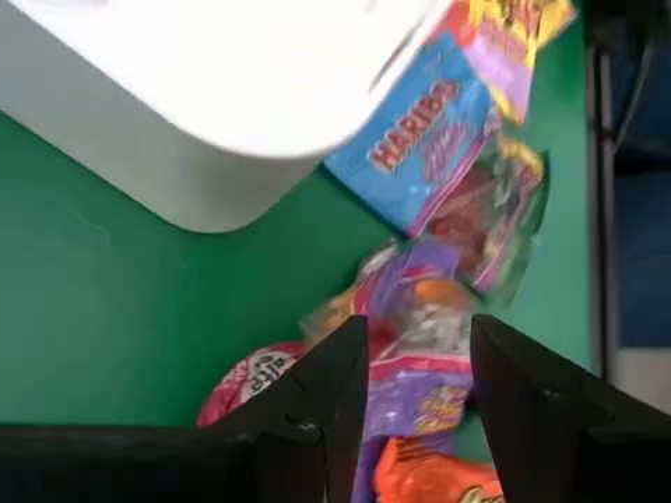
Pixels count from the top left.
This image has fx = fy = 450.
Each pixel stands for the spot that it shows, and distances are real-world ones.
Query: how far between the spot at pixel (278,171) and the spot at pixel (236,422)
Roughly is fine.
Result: 45 mm
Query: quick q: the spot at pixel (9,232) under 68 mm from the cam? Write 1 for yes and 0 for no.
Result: 0
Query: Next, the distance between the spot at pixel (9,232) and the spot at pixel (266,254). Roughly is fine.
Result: 72 mm
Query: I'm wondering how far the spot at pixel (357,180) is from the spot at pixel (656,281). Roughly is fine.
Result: 384 mm
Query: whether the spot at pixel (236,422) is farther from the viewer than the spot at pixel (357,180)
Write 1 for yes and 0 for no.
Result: 0
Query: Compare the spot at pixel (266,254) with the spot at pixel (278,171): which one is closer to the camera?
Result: The spot at pixel (278,171)
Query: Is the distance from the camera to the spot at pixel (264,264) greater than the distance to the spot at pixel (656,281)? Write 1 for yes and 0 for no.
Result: 0
